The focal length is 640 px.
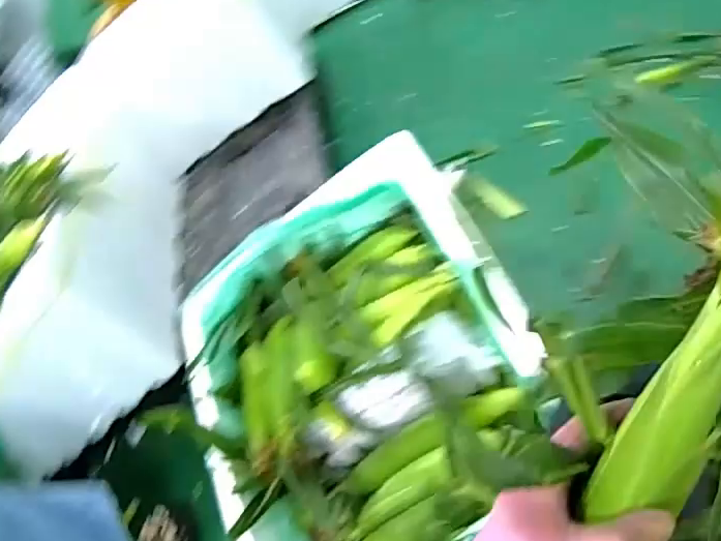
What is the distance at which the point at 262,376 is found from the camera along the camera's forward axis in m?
0.931

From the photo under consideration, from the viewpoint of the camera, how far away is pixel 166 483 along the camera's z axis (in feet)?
4.608

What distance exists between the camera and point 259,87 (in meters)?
1.738

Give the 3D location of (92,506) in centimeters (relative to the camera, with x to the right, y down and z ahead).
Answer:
(-50.1, 37.8, 99.4)

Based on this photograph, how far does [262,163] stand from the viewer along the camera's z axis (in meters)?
1.458

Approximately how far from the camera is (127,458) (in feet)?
4.983

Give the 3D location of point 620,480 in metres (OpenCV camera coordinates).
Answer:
(0.131, 0.110, 0.298)

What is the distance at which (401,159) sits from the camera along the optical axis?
90.0 centimetres

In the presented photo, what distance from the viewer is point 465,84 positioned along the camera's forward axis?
148.3 cm

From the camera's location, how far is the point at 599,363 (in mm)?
339

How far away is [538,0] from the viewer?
1.506m
